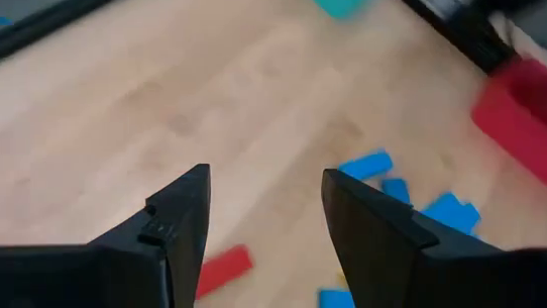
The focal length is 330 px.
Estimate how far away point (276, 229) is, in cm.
35.7
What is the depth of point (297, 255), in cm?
35.1
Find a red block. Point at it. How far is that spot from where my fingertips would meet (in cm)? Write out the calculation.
Where the fingertips would meet: pixel (273, 187), depth ≈ 11.0 cm
Red block: pixel (225, 267), depth ≈ 31.3 cm
Forward = object depth − fingertip depth = 31.3 − 11.0 = 20.3 cm
Right of the fingertips ≈ -2.7 cm
Down from the fingertips ≈ 11.2 cm
Straight-line distance = √(forward² + right² + down²) = √(20.3² + (-2.7)² + 11.2²) = 23.3 cm
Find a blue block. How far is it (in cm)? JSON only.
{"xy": [371, 166], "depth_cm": 40.7}
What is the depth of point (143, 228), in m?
0.065
